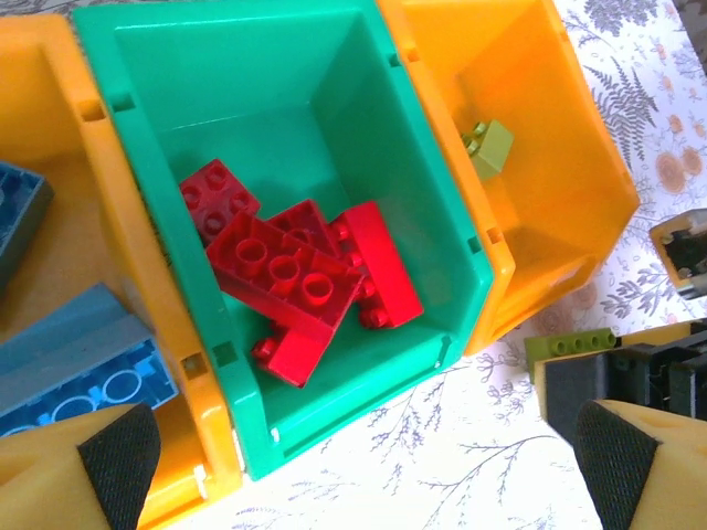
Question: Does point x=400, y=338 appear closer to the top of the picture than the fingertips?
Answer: Yep.

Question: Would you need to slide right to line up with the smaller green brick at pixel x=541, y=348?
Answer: Yep.

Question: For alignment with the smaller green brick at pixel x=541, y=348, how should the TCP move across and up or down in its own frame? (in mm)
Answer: Go 119 mm right and 100 mm down.

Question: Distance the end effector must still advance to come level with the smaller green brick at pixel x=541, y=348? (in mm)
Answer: Estimated 161 mm.

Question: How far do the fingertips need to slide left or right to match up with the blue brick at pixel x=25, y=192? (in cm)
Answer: Best guess: 14 cm left.

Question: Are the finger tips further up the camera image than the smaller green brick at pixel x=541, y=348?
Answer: Nope.

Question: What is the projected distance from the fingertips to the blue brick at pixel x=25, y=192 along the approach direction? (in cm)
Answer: Something like 10 cm.

